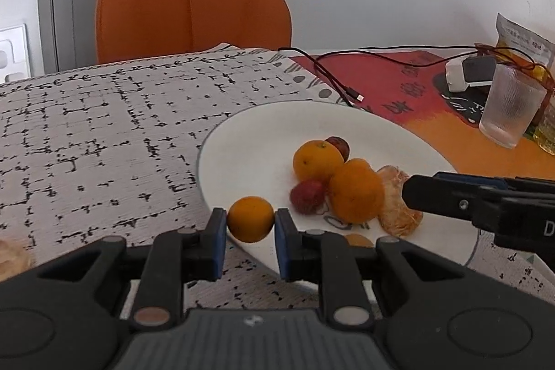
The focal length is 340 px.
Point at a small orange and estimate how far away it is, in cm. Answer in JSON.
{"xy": [251, 213], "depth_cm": 14.4}
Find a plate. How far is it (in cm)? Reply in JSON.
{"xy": [246, 153], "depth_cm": 26.2}
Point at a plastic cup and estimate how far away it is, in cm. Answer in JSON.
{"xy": [516, 95], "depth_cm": 35.5}
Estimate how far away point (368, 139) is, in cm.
30.0
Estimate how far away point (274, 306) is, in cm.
17.7
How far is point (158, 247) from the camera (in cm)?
8.8
